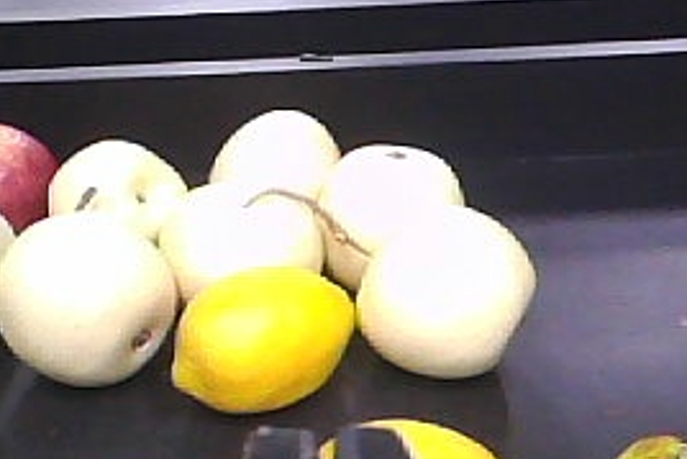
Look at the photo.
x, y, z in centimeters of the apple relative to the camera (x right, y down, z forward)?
(-10.5, 4.1, 58.5)
